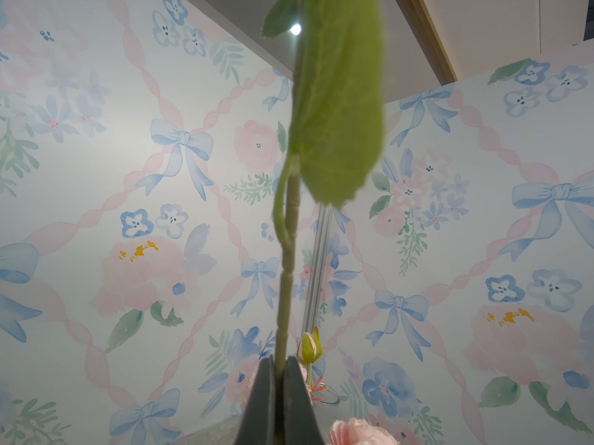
The spot at <210, 257> appears at a camera distance of 61.9 cm.
The spot at <223, 178> appears at a camera distance of 63.5 cm.
The spot at <276, 411> appears at a camera distance of 7.8 cm.
